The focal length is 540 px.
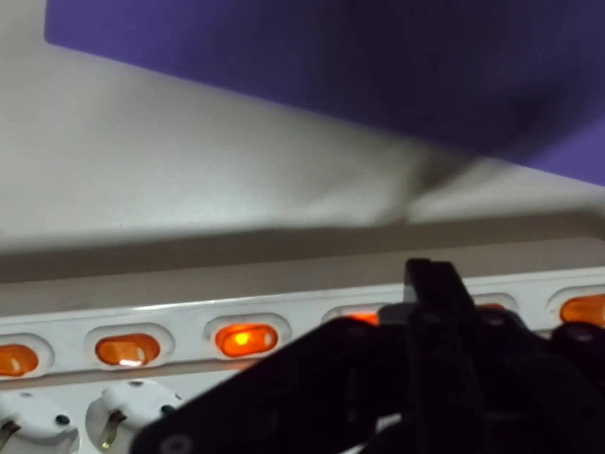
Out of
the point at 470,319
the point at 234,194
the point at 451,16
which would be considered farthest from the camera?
the point at 234,194

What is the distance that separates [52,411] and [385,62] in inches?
7.03

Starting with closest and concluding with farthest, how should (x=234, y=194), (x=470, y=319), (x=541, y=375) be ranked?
(x=541, y=375) < (x=470, y=319) < (x=234, y=194)

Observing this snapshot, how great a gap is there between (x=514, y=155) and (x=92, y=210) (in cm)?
16.6

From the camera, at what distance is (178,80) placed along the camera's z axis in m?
0.197

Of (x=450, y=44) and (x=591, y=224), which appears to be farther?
(x=591, y=224)

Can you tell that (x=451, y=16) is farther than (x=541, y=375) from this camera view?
Yes

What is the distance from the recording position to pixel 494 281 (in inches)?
7.29

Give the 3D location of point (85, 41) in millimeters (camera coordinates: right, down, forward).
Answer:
(-74, -64, 192)

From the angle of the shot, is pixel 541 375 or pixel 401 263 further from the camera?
pixel 401 263

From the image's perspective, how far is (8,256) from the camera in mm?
218

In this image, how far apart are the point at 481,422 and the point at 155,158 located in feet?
0.523

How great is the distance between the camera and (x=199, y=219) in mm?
215

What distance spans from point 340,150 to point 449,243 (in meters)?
0.061

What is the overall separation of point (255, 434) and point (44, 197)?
0.157m

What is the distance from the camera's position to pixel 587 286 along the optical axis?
0.187 meters

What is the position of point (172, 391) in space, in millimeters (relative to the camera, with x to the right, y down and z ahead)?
(-47, 60, 198)

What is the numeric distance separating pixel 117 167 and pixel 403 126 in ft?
0.360

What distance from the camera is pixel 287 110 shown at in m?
0.202

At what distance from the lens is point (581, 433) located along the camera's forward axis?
0.079 m

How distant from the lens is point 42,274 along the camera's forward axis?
221 millimetres

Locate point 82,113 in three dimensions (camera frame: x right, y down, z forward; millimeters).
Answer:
(-79, -41, 200)

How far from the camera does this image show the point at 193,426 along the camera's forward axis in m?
0.090
